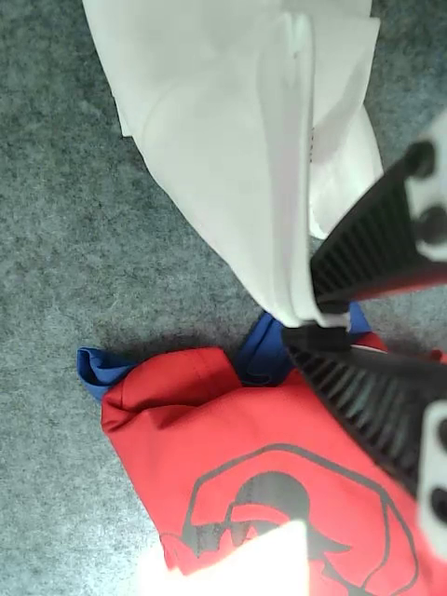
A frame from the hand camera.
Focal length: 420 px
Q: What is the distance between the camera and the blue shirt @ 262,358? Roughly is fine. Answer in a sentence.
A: The camera is 9 inches from the blue shirt @ 262,358.
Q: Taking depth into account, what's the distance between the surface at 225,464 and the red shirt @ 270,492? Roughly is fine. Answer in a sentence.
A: That's roughly 1 inch.
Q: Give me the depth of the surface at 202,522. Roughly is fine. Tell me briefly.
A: Estimated at 8 inches.
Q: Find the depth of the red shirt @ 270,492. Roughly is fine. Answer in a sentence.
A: Its depth is about 8 inches.
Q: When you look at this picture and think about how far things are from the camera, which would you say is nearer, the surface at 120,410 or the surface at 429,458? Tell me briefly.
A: The surface at 429,458, it seems.
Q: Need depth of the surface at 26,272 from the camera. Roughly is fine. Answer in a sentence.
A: I'd say 9 inches.
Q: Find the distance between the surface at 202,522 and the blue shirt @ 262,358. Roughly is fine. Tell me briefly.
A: Estimated: 3 inches.
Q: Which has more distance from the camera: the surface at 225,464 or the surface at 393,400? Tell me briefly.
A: Farther: the surface at 225,464
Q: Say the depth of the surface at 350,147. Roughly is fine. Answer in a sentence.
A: I'd say 8 inches.
